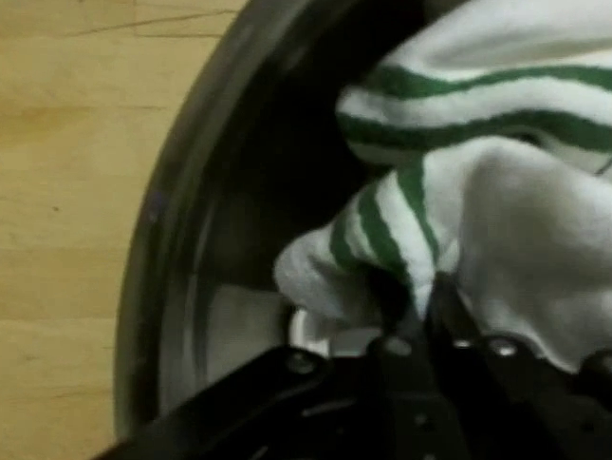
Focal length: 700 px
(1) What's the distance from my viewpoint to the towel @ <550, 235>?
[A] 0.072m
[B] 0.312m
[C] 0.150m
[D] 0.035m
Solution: [C]
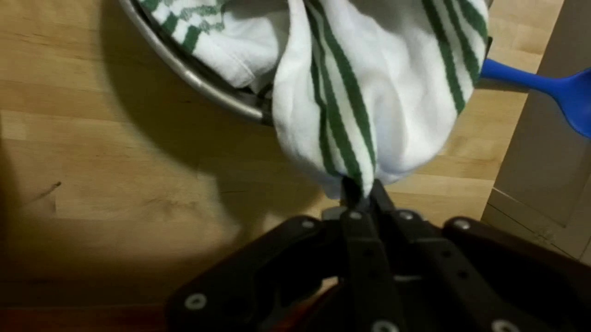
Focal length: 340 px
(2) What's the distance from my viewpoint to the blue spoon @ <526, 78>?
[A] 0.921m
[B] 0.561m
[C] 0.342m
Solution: [C]
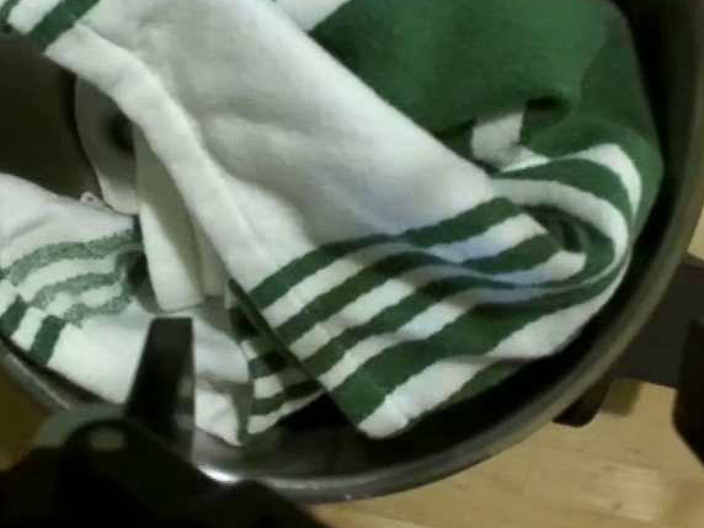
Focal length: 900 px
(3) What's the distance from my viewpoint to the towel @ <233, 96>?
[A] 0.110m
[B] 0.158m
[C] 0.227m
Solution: [C]
